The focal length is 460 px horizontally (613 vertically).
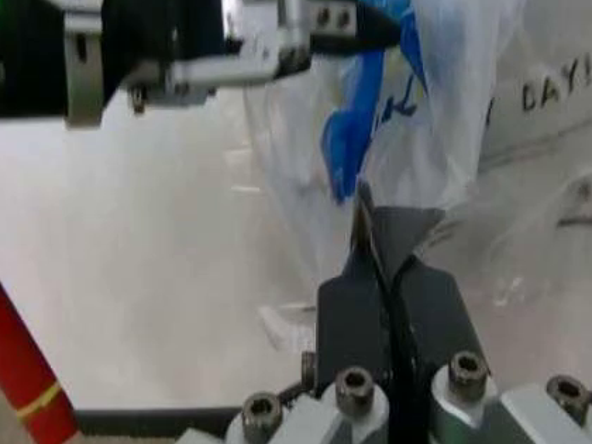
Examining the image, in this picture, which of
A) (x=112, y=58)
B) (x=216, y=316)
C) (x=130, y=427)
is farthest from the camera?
(x=130, y=427)

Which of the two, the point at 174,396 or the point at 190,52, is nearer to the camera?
the point at 190,52

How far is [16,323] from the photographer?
36.72 inches

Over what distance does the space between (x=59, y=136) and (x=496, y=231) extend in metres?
0.58

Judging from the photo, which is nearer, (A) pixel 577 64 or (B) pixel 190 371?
(A) pixel 577 64

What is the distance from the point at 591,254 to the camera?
41.2 cm

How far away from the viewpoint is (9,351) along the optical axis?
3.054 ft

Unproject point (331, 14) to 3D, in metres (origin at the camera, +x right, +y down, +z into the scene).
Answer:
(0.015, -0.063, 0.191)

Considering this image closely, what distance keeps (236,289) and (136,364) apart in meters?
0.28

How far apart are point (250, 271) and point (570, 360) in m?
0.39

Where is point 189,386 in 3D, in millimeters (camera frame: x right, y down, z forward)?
(-177, 207, 765)

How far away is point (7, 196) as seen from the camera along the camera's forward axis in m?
0.77

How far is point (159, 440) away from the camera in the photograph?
851 mm

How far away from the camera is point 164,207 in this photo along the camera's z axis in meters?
0.64

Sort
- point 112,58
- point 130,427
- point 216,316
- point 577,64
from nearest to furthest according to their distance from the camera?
point 112,58 → point 577,64 → point 216,316 → point 130,427

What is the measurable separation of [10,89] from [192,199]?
0.44m

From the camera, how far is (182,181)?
603 millimetres

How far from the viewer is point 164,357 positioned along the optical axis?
30.06 inches

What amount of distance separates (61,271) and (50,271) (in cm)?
2.9

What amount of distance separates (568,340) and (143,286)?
582 mm

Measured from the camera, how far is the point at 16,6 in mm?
163

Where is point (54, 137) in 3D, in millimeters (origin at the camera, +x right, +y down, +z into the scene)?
(-337, -87, 670)

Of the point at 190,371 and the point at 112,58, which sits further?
the point at 190,371
